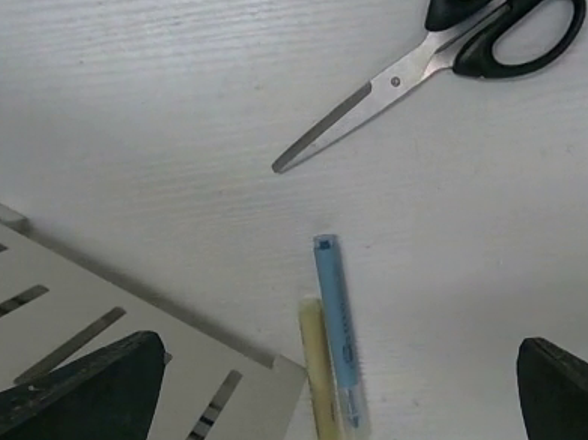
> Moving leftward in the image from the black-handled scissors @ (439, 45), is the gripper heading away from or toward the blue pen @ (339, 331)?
Toward.
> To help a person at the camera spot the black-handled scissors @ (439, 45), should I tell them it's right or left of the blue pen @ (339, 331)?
Right.
